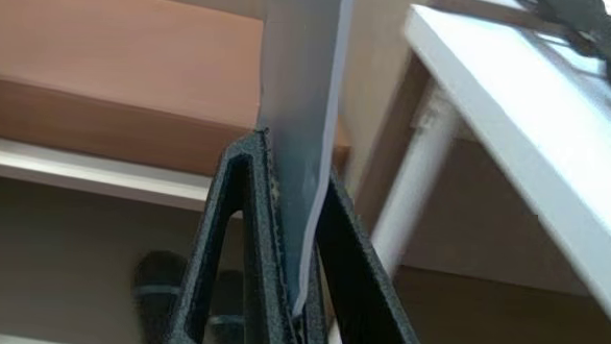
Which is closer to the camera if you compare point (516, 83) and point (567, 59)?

point (516, 83)

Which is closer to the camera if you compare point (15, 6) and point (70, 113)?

point (70, 113)

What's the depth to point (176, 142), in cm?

89.8

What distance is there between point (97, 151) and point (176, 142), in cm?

10.8

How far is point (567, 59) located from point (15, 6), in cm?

77.8

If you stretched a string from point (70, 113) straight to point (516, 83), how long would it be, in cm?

53.9

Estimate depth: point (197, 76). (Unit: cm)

98.3

